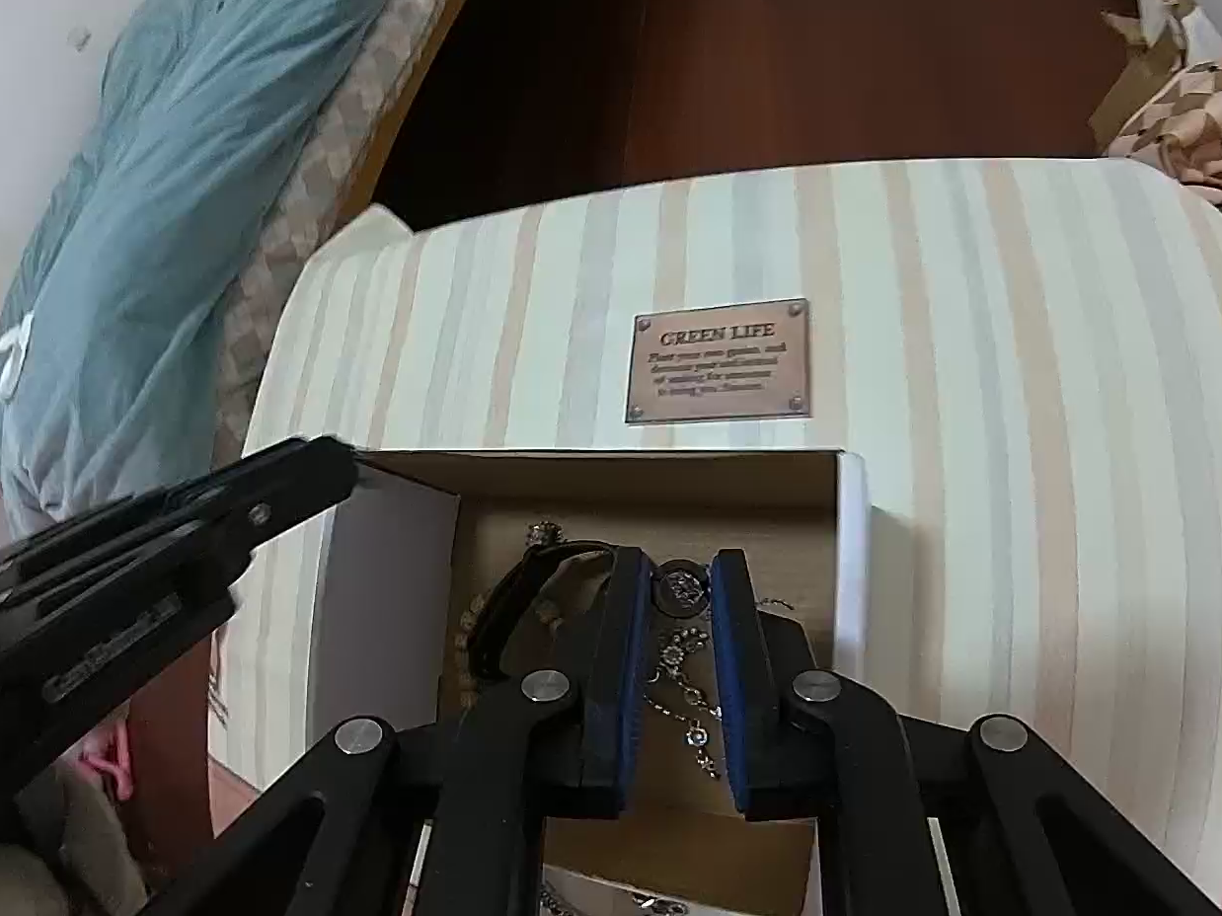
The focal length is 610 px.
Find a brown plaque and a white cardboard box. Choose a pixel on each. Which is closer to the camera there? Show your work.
Brown plaque: pixel (720, 361), depth ≈ 23.9 cm
White cardboard box: pixel (387, 552), depth ≈ 21.5 cm
Compare the depths: 21.5 < 23.9
Closer to the camera: white cardboard box
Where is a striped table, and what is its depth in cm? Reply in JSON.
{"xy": [1029, 433], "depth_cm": 18.9}
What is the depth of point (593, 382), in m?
0.257
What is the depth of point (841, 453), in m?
0.140
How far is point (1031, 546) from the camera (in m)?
0.177
